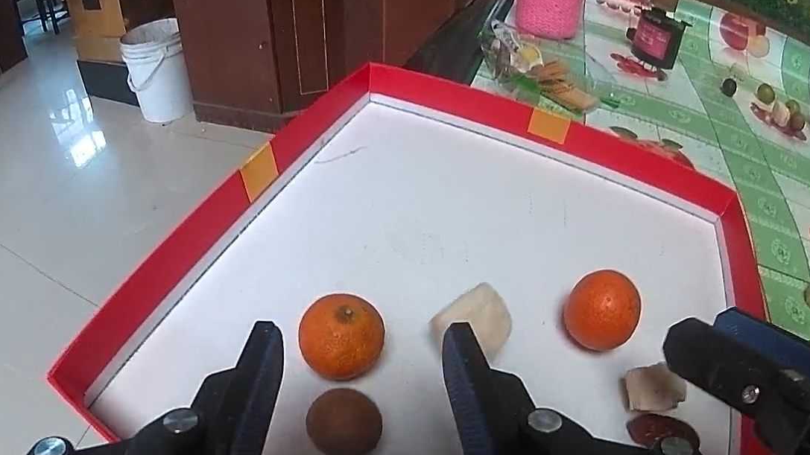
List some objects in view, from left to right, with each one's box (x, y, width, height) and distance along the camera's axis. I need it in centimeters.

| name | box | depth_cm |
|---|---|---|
| white plastic bucket | [120, 19, 72, 104] | 154.8 |
| dark red date | [627, 413, 73, 37] | 13.5 |

